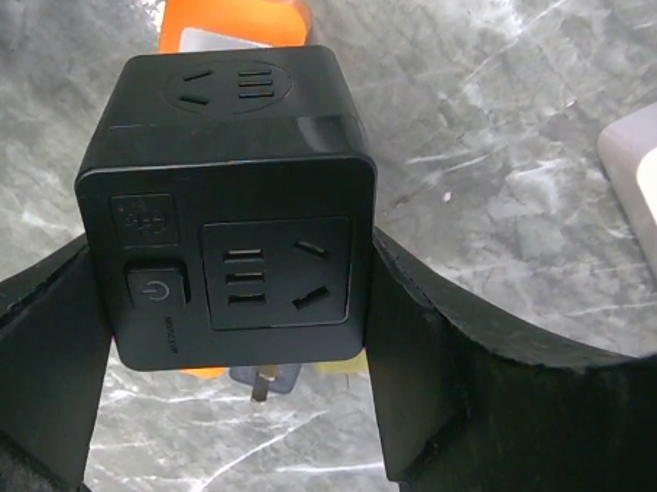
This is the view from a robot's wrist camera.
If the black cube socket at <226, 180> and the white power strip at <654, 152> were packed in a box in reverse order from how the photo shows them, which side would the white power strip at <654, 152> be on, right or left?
Left.
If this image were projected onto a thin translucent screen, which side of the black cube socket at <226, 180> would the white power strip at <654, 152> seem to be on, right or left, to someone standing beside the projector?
Right.
